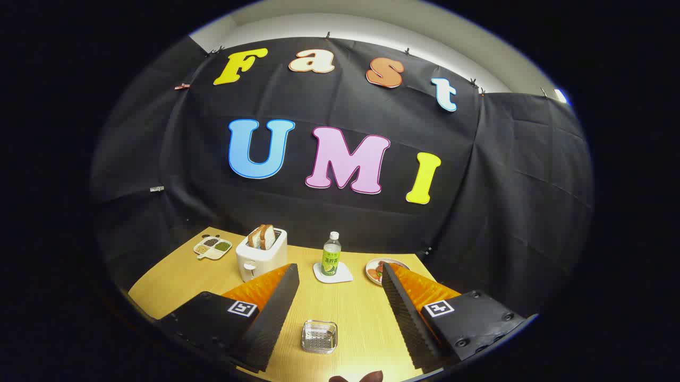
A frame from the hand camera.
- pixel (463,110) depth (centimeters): 80.5
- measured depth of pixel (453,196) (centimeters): 94.5
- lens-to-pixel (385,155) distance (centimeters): 83.9
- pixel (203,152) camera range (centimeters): 71.8
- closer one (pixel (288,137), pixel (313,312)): pixel (313,312)
